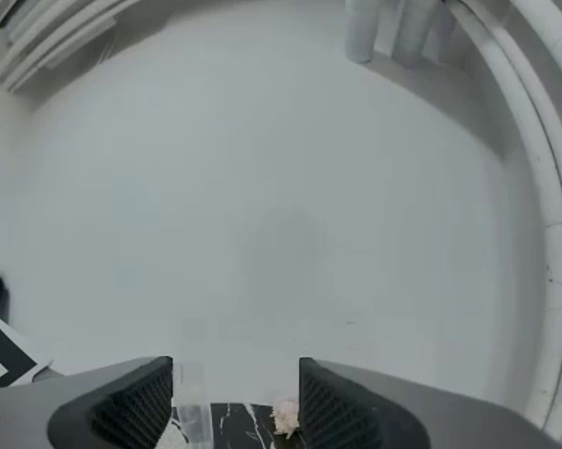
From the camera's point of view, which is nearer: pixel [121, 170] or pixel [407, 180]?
Pixel [407, 180]
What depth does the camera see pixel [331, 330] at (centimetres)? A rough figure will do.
64cm
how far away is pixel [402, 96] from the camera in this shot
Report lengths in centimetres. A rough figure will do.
81cm
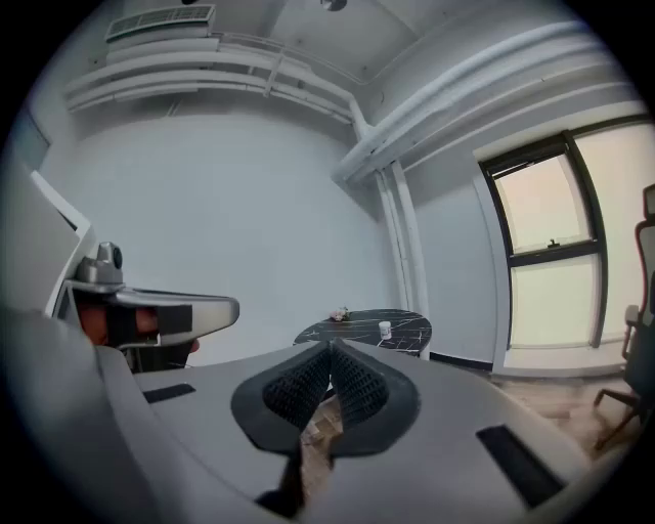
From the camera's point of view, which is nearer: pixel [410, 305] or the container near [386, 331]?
The container near [386, 331]
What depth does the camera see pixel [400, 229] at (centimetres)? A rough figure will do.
138cm
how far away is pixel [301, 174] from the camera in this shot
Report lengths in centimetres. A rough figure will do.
135cm
